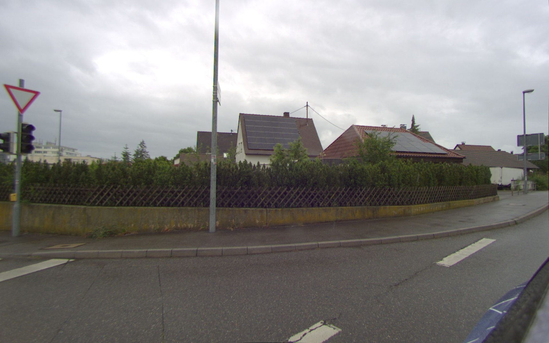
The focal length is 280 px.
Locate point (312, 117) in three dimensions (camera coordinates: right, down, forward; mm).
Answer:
(5323, -6252, 36137)

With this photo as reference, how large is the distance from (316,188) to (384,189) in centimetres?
242

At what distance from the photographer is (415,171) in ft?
32.7

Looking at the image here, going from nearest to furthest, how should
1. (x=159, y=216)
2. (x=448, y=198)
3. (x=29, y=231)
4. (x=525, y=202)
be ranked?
1. (x=159, y=216)
2. (x=29, y=231)
3. (x=448, y=198)
4. (x=525, y=202)

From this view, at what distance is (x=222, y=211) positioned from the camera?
25.5 feet

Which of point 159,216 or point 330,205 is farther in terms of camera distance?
point 330,205

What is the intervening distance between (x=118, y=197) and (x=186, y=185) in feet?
6.24

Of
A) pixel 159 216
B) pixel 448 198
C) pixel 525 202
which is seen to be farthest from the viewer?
pixel 525 202

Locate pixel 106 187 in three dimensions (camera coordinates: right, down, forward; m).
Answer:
(-4.53, 0.50, 7.83)

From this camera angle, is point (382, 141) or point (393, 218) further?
point (382, 141)

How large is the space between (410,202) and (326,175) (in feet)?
10.3

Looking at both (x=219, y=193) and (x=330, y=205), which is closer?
(x=219, y=193)

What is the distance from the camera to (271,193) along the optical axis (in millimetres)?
7882

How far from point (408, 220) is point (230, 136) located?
155 feet

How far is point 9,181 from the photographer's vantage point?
28.6 feet

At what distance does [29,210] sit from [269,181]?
23.7ft

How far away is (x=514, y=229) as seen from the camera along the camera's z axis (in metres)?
7.58

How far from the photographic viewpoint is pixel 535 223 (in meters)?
8.53

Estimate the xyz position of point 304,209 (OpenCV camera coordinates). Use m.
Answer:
(0.95, 1.12, 8.09)

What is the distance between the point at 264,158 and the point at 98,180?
23053 millimetres

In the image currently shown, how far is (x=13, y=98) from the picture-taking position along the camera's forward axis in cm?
785

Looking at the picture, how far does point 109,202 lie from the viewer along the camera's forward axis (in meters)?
7.89

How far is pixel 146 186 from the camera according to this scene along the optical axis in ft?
26.9
